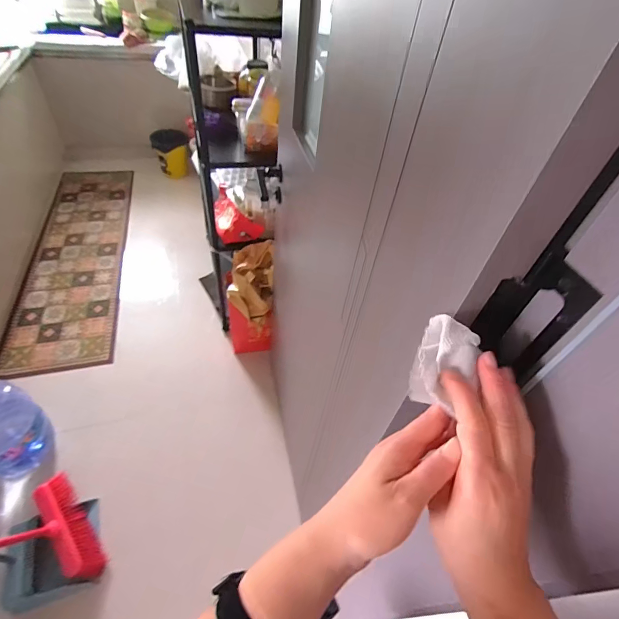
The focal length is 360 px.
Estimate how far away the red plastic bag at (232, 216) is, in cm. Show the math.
Endpoints: (219, 190), (263, 233)
Actual size ≈ 26.2 cm
Apparent size = √((263 − 219)² + (233 − 190)²) = 62 px
Distance = focal length × actual size ÷ apparent size = 360 × 26.2 ÷ 62 = 152.1 cm
